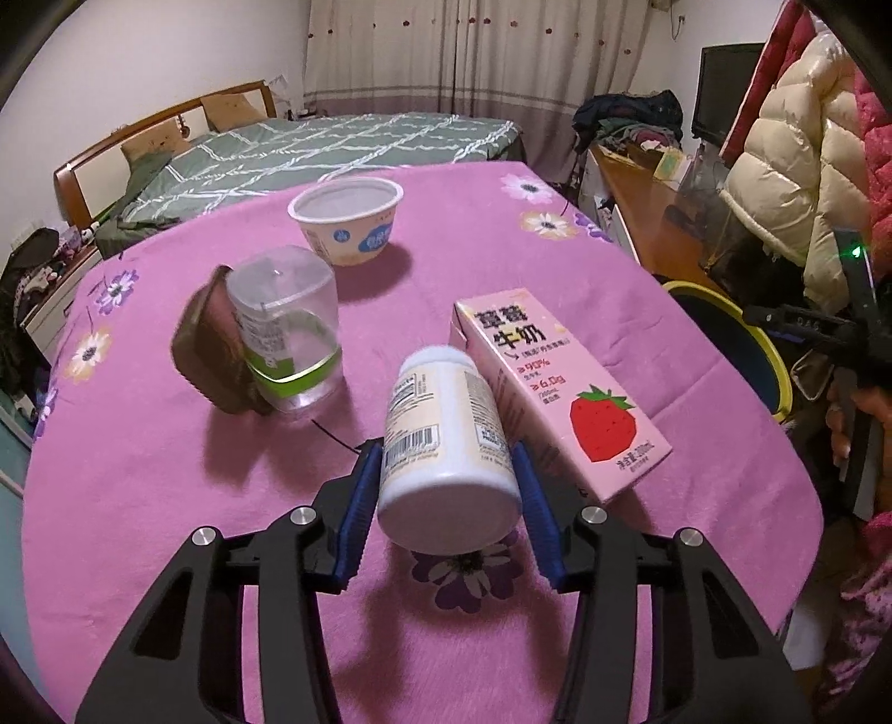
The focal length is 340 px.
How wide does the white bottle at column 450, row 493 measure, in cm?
~4.2 centimetres.
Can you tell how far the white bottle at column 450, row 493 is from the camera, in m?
~0.093 metres.
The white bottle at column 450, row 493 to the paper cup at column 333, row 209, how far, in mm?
~261 millimetres.
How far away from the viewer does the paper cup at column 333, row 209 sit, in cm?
~26.3 centimetres.
